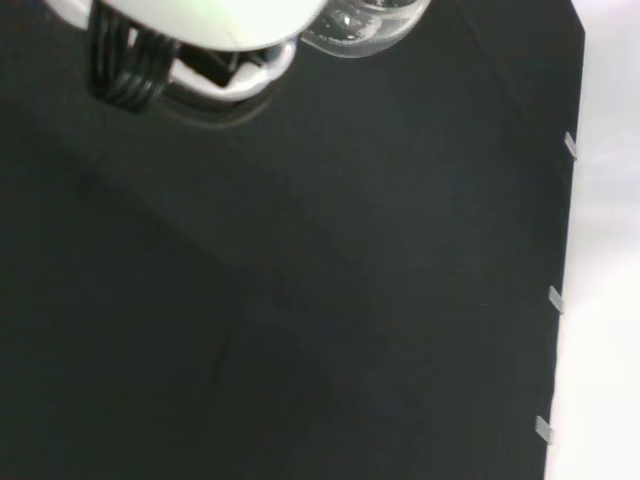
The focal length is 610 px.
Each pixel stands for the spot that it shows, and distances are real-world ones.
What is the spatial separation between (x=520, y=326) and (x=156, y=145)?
1.632ft

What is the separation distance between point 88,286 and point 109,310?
0.017m

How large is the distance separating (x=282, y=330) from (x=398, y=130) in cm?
23.5

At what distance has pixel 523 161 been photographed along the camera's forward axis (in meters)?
0.766

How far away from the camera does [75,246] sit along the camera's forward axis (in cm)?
30.6

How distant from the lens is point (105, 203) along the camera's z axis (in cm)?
32.1

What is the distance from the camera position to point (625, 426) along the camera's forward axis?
66.9 cm

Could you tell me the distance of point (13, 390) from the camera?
27.5 cm

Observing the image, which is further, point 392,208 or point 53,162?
point 392,208

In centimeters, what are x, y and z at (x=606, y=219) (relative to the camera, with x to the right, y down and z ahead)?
(37.2, -2.8, 80.8)

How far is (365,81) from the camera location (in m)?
0.520

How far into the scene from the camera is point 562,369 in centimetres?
75.0

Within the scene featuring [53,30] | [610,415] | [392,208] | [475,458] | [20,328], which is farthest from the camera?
[610,415]

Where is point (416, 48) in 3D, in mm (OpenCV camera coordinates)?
(90, -186, 593)

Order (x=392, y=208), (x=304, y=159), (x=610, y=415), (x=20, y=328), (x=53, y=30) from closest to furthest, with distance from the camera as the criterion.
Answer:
1. (x=20, y=328)
2. (x=53, y=30)
3. (x=304, y=159)
4. (x=392, y=208)
5. (x=610, y=415)

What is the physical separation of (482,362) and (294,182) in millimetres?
307

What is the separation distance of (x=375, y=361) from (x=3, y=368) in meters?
0.282

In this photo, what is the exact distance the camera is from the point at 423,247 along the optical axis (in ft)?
1.840

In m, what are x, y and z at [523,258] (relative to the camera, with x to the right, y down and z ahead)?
(0.238, 0.021, 0.730)

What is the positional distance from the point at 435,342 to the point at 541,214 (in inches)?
12.54

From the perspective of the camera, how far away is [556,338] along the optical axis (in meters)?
0.774

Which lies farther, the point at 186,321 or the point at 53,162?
the point at 186,321

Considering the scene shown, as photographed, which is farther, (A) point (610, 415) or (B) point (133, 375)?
(A) point (610, 415)
